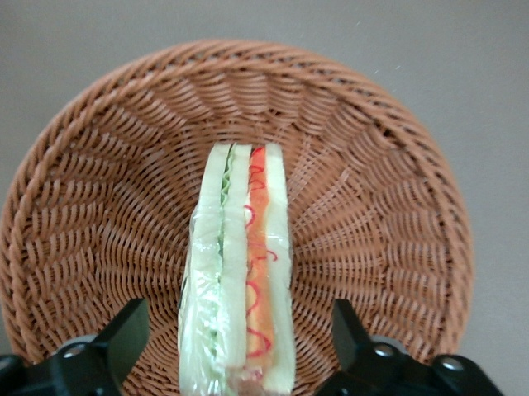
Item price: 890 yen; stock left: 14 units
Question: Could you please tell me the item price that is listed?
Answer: The listed item price is 890 yen.

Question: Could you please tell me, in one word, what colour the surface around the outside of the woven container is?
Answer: Grey

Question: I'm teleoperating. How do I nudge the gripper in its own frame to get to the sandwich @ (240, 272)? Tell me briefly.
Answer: I'd say 0.0 inches to the left, 0.8 inches up and 0.4 inches back.

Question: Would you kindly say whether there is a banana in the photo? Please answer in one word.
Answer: No

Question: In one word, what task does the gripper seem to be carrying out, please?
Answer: Grasping

